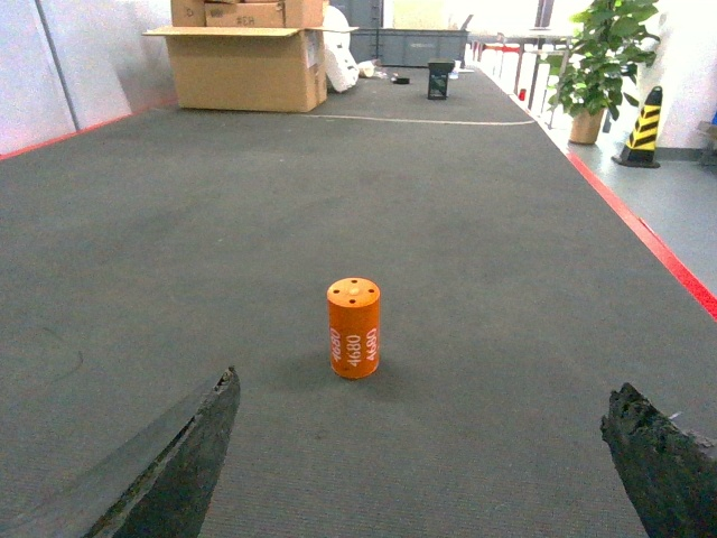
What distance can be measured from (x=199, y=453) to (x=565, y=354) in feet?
1.334

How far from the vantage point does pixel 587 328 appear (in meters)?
0.457

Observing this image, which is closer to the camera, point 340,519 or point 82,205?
point 340,519

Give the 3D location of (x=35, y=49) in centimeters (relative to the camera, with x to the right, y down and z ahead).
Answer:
(-82.3, -56.3, 109.7)

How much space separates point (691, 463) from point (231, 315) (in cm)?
44.4

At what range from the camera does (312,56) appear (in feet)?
4.654

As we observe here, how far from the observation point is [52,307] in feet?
1.581

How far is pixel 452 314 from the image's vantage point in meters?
0.477

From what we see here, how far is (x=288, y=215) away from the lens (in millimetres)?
714

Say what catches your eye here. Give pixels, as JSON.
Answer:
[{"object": "potted plant", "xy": [599, 50]}]

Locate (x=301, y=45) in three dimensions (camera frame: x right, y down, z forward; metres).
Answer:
(-0.195, -0.699, 1.333)

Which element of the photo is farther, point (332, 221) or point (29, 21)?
point (29, 21)

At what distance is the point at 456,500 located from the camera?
11.54 inches

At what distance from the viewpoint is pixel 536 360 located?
41.4 cm

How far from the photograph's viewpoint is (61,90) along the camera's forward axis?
1.175 m

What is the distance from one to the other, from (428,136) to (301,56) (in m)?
0.495

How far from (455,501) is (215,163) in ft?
2.841

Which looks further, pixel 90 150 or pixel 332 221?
pixel 90 150
